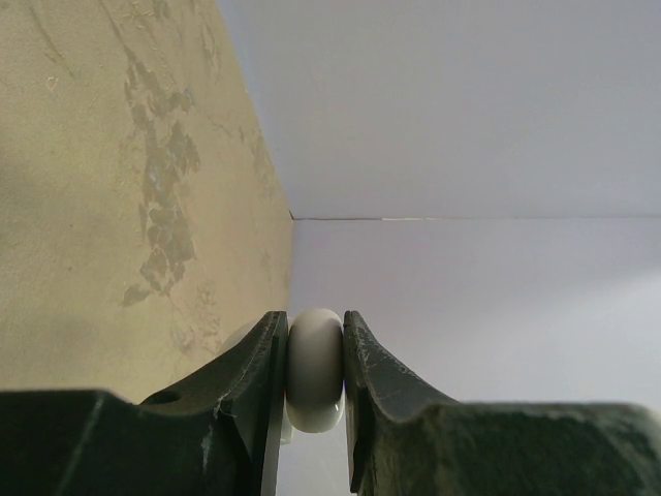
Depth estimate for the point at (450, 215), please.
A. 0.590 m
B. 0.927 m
B.
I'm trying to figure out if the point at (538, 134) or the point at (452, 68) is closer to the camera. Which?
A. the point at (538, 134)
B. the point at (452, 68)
B.
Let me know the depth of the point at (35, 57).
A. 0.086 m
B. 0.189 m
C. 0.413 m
B.
